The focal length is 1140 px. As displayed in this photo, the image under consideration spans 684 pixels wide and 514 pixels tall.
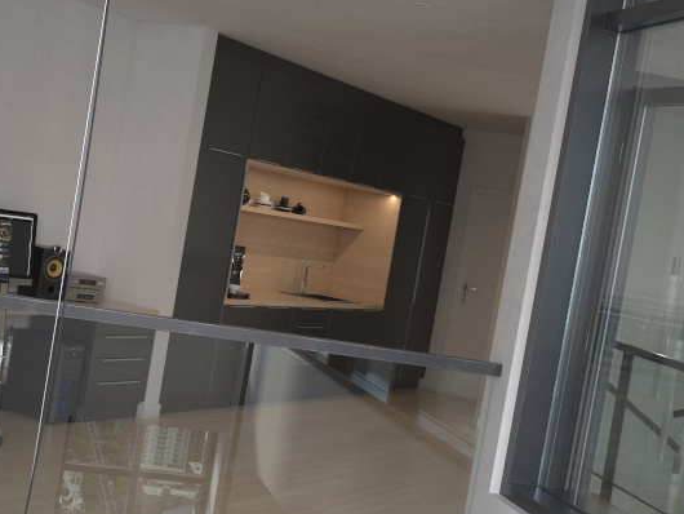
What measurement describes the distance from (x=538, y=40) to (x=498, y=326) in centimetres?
219

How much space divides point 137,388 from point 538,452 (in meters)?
1.58

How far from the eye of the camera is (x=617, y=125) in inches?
171

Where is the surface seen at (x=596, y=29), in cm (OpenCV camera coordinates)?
(98, -87, 442)

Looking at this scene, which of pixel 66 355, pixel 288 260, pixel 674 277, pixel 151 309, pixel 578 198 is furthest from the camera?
pixel 288 260

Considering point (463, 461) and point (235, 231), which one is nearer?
point (463, 461)

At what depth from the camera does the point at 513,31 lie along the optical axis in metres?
6.12

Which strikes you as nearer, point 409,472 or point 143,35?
point 409,472

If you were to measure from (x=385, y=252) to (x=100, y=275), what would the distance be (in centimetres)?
342

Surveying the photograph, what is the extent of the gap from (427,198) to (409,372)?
6.81 meters

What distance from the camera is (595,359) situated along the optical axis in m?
4.22

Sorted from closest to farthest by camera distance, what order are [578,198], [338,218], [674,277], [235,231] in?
[674,277] < [578,198] < [235,231] < [338,218]

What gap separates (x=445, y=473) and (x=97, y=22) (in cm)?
446

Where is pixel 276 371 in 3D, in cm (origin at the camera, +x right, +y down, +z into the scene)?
(-25, 43, 435)

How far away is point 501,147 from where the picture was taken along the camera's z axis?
37.9ft

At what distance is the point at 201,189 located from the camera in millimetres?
7996

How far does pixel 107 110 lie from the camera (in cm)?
791

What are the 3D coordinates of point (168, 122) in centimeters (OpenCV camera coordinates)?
(-119, -92, 785)

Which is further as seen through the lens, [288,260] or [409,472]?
[288,260]

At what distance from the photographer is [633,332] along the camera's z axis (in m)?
4.00

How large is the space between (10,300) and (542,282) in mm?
1995

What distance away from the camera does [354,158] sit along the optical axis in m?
9.80

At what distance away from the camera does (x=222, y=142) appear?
813 cm
